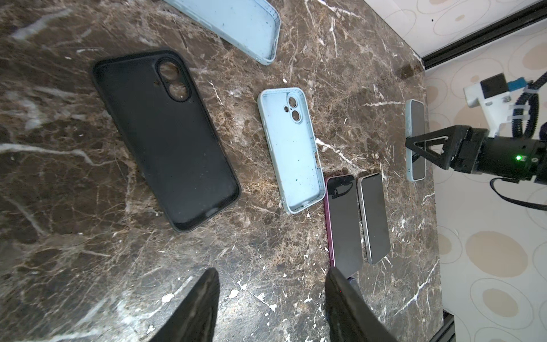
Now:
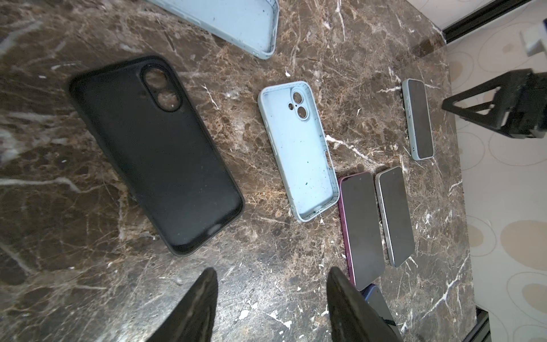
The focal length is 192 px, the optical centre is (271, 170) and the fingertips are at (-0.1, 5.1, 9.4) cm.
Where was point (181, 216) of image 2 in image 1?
[183, 197]
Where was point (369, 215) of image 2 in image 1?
[351, 214]
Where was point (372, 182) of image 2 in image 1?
[354, 185]
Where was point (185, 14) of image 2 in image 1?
[199, 18]
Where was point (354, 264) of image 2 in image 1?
[336, 257]
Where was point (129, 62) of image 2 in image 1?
[147, 53]
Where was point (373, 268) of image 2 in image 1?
[352, 263]
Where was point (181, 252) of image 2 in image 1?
[181, 230]
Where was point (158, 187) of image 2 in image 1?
[164, 167]
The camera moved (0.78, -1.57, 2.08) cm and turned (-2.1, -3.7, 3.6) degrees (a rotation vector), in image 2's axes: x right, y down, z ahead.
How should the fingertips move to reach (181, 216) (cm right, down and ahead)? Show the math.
In image 1: (183, 197)
Lens distortion: small
With the camera's turn undone = (183, 197) rotated by (2.1, 3.7, -3.6) degrees = (200, 194)
Disparity in y = 194 − 216 = -22 px
Pixels from centre = 194 − 170 = 24 px
Depth = (focal length × move down − pixels from centre × move ahead) ÷ disparity = (192 × (-1.57) − 24 × 2.08) ÷ (-22) = (-301.44 − 49.92) ÷ (-22) = -351.36 ÷ (-22) = 16.0 cm
Right of the camera ≈ -7.4 cm
Down from the camera ≈ 3.6 cm
Offset = (right, down, depth) − fingertips = (-7.4, 3.6, 16.0) − (-0.1, 5.1, 9.4) = (-7.3, -1.5, 6.6) cm
Between the fingers? no
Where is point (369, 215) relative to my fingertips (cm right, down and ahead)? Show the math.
In image 1: (351, 214)
Lens distortion: small
With the camera's turn undone = (351, 214) rotated by (2.1, 3.7, -3.6) degrees = (368, 202)
Disparity in y = 202 − 215 = -13 px
Pixels from centre = 202 − 170 = 32 px
Depth = (focal length × move down − pixels from centre × move ahead) ÷ disparity = (192 × (-1.57) − 32 × 2.08) ÷ (-13) = (-301.44 − 66.56) ÷ (-13) = -368 ÷ (-13) = 28.3 cm
Right of the camera ≈ 14.5 cm
Down from the camera ≈ 6.1 cm
Offset = (right, down, depth) − fingertips = (14.5, 6.1, 28.3) − (-0.1, 5.1, 9.4) = (14.6, 1.0, 18.9) cm
Between the fingers? no
